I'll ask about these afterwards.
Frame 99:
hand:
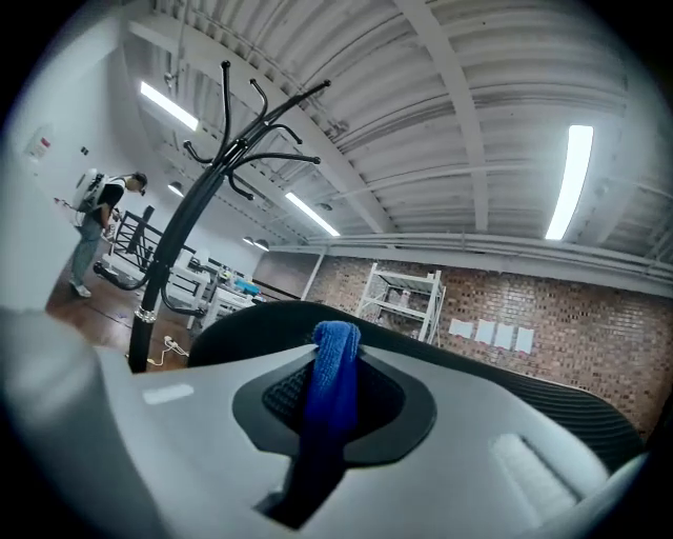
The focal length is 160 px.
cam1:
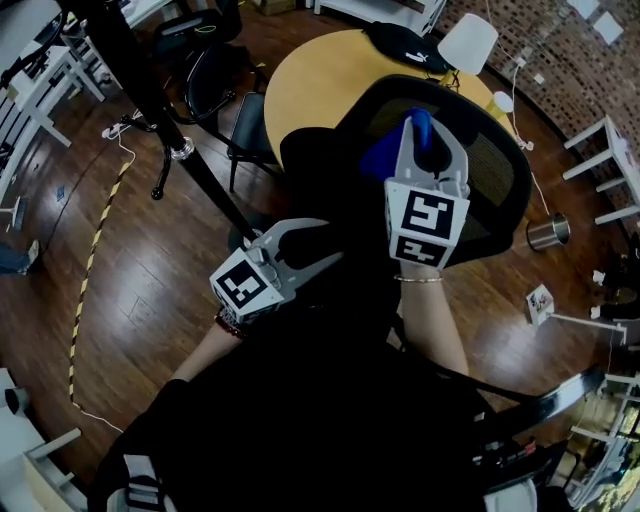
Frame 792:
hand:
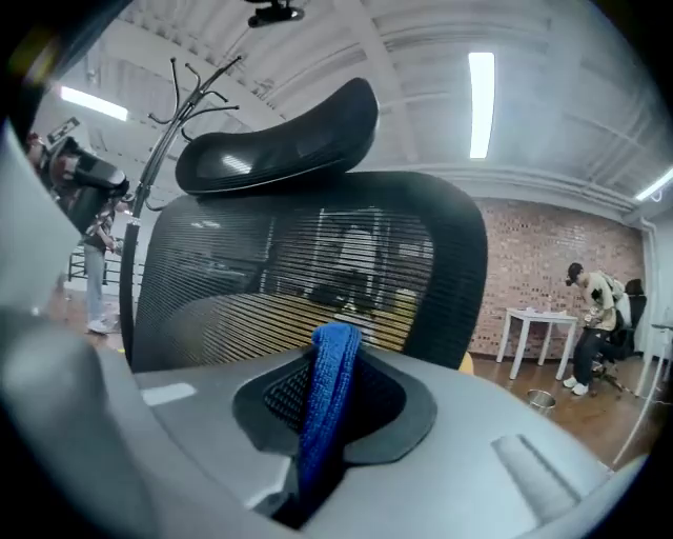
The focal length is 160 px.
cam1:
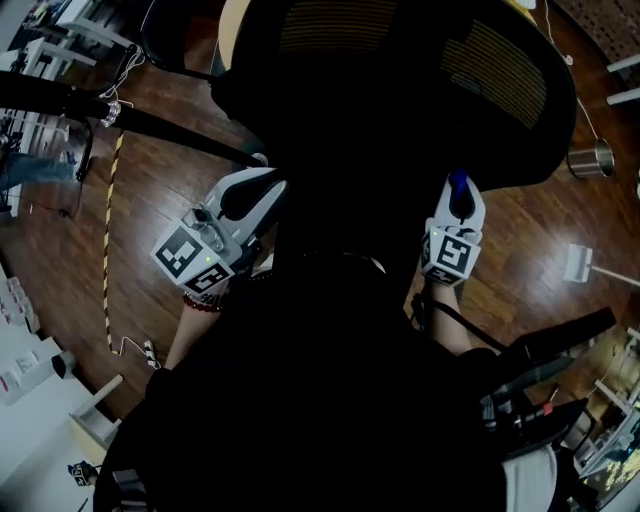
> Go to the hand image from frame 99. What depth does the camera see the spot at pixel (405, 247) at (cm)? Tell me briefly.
298cm or so.
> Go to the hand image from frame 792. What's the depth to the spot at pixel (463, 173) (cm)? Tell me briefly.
Depth: 173cm.
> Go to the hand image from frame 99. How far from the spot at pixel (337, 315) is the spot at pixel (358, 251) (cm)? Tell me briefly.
Close to 372cm.
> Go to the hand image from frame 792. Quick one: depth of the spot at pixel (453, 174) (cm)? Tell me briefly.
183cm from the camera.
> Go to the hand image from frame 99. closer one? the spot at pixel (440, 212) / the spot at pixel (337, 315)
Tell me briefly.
Pretty sure it's the spot at pixel (337, 315).
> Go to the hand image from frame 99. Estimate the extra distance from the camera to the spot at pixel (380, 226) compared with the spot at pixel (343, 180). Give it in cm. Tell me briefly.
I'd say 72cm.
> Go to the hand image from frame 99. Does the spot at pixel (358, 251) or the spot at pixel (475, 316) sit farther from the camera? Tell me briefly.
My answer is the spot at pixel (358, 251).
